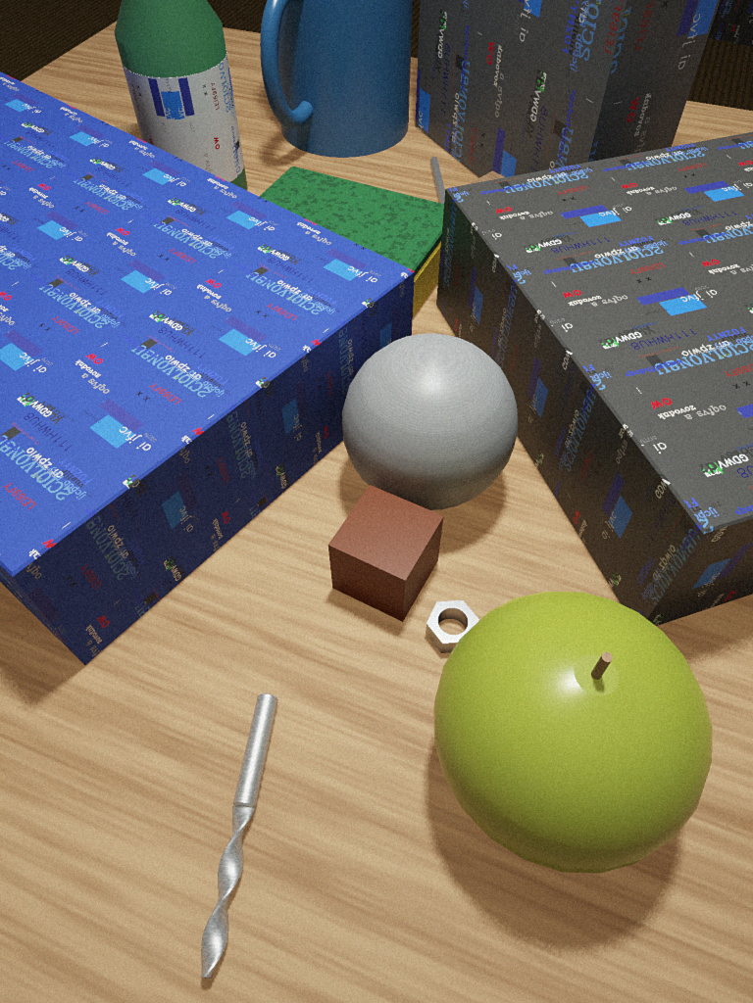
**Question:** Tell me: the ball at (430, 420) or the mug at (338, 72), which is nearer the camera?
**Answer:** the ball

**Question:** Please report the distance between the lens and the cube at (385, 551).
**Answer:** 23.6cm

**Question:** Estimate the distance from the camera to the point at (315, 240).
**Answer:** 29.0cm

